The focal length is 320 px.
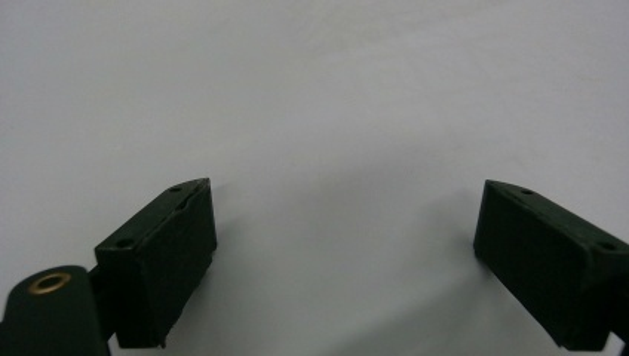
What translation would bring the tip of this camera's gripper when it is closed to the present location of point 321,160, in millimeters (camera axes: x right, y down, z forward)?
(-7, -14, 8)

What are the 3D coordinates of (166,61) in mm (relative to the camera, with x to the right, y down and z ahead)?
(-68, -54, 147)

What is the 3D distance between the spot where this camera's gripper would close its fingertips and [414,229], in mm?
27

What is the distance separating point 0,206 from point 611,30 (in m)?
0.270

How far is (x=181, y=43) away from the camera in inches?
5.99

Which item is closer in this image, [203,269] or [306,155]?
[203,269]

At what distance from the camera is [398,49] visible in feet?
0.489

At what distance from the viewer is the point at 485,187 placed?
0.087 meters

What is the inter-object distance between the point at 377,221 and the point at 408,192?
0.054ft

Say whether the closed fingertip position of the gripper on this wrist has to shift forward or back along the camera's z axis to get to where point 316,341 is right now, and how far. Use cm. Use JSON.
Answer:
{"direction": "back", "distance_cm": 2.0}

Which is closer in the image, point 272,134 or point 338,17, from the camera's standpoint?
point 272,134

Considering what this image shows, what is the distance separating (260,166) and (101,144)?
0.064 m

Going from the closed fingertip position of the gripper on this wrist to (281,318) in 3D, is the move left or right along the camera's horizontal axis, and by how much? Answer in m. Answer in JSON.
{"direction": "left", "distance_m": 0.020}

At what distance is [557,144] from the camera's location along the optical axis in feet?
0.409

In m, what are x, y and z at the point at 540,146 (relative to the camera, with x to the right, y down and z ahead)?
(0.088, -0.013, 0.124)

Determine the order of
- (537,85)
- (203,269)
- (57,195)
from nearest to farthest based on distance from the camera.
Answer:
1. (203,269)
2. (57,195)
3. (537,85)

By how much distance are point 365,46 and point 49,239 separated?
0.147 metres

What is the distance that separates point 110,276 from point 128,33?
0.140 m

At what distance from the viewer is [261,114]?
13.2 centimetres

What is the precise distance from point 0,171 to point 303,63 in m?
0.126

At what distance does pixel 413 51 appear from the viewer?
0.488ft

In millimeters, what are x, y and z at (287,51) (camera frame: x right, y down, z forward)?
(-13, -59, 149)

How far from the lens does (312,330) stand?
0.095 metres

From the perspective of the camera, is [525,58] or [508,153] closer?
[508,153]

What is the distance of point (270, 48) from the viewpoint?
0.492ft

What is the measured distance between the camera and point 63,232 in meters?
0.110

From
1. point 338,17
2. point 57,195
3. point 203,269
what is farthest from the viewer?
point 338,17
